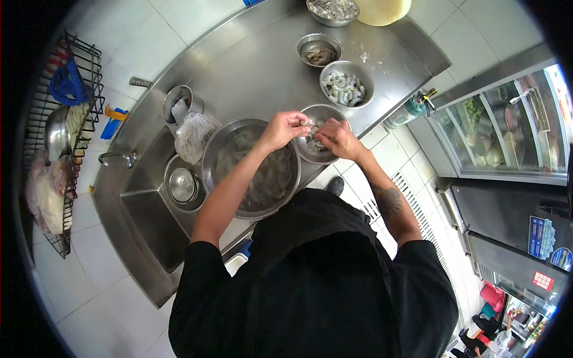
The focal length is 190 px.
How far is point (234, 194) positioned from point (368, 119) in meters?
0.546

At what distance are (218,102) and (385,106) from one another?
0.705m

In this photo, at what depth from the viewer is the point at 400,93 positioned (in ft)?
2.046

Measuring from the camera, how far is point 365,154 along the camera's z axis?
429 millimetres

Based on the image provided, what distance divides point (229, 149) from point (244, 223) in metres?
0.271

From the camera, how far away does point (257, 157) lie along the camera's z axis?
0.397 m

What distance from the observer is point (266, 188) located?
0.581m

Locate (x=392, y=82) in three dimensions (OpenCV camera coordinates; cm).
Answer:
(38.3, -42.5, 61.9)

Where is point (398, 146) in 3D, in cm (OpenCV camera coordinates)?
(86.0, -32.7, 145.7)

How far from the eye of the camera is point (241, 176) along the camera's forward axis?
39.1 centimetres

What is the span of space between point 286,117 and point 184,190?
78.9 cm

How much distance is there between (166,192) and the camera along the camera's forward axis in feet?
2.890

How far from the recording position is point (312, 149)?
61.6cm

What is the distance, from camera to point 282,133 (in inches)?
15.93

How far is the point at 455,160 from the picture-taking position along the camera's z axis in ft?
3.692

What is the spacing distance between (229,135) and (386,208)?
503mm

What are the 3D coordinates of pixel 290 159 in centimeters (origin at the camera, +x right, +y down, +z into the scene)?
(-3.2, -7.4, 56.8)
